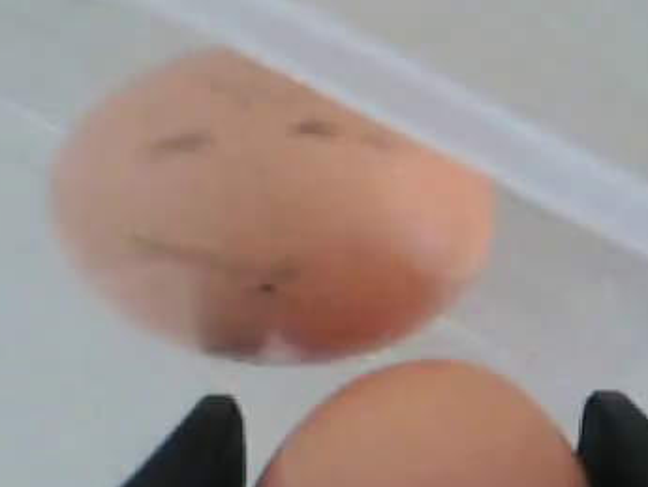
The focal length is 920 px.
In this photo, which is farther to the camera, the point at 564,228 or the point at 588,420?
the point at 564,228

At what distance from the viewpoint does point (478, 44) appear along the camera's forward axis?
0.150 meters

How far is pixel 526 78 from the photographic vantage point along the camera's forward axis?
150 mm

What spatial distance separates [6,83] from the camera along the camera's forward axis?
163mm

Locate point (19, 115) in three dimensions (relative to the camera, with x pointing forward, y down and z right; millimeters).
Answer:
(165, -22, -52)

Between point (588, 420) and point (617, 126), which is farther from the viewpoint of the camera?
point (617, 126)

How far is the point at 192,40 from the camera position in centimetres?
15.7

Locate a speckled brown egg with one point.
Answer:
[271, 207]

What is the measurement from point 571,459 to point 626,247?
2.63 inches

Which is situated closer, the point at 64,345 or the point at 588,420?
the point at 588,420

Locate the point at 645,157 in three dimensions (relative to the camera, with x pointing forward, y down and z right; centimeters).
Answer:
(15.1, -1.4, 5.4)

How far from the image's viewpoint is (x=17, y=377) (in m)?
0.180

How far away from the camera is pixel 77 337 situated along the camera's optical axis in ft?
0.579

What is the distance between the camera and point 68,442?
18.3 centimetres

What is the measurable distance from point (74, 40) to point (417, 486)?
0.344 feet

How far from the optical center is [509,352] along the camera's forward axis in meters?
0.165

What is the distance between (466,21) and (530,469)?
0.272ft

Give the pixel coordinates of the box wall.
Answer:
(571, 170)

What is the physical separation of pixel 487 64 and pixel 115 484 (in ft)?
0.346
